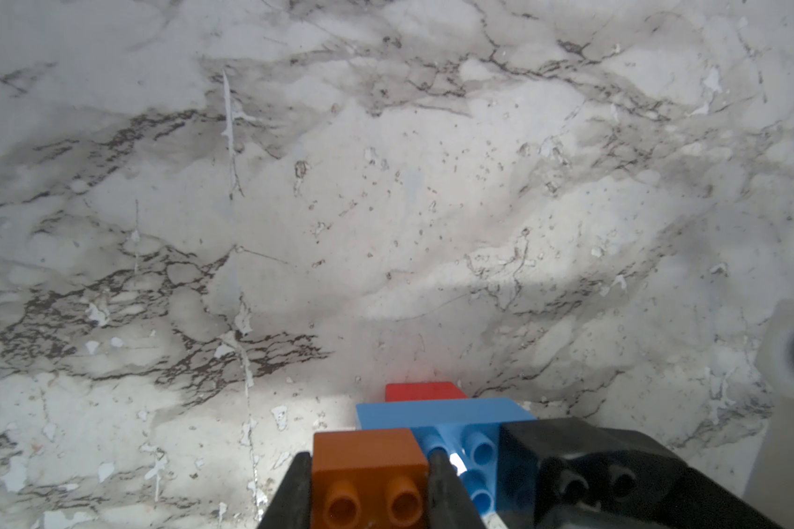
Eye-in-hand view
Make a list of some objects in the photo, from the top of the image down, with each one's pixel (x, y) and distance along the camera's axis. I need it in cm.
red toy brick: [402, 392], 13.7 cm
blue toy brick: [467, 430], 11.0 cm

